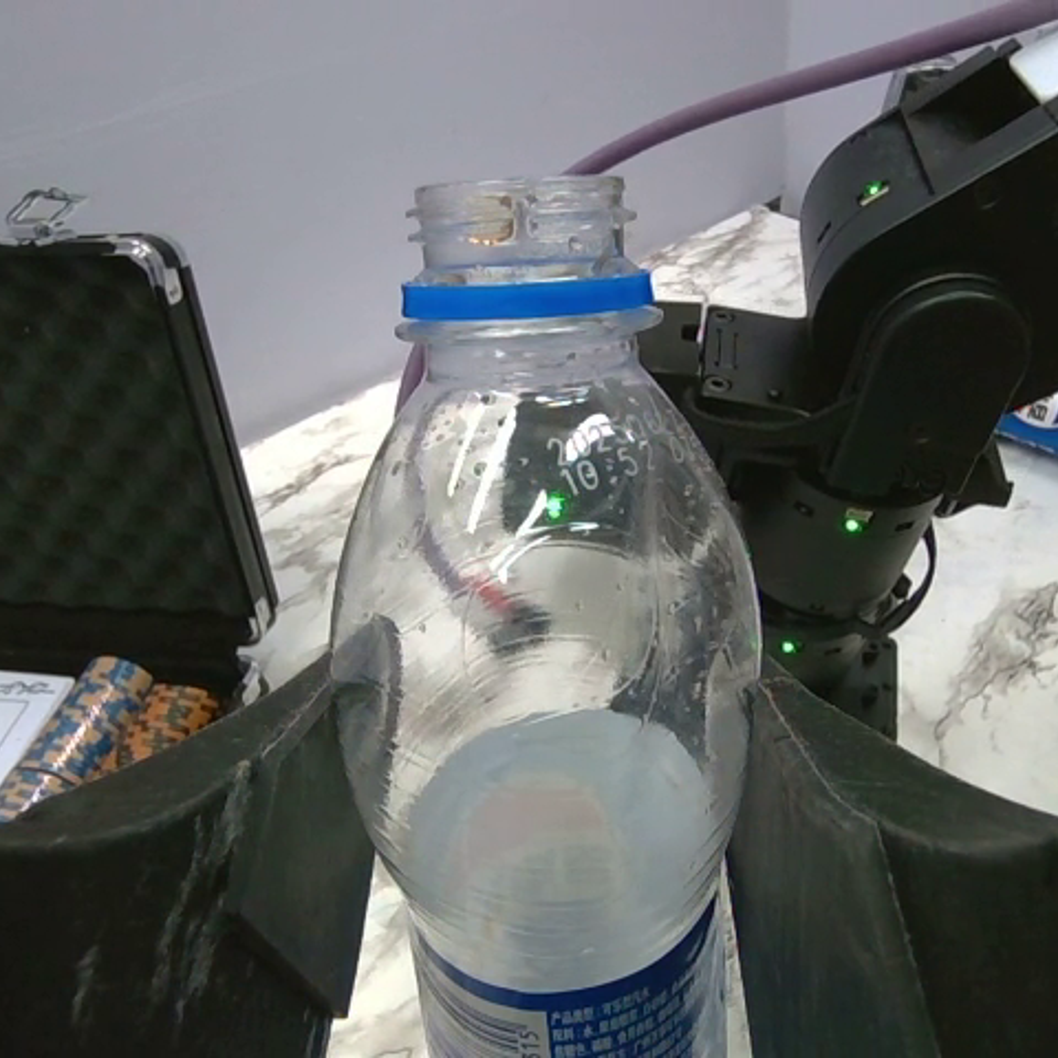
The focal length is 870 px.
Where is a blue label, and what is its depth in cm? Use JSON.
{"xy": [657, 1012], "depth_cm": 11.1}
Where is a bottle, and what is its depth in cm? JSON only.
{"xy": [549, 629], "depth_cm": 9.6}
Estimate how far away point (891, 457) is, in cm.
20.7
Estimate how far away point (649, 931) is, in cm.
10.6
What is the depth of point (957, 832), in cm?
6.6
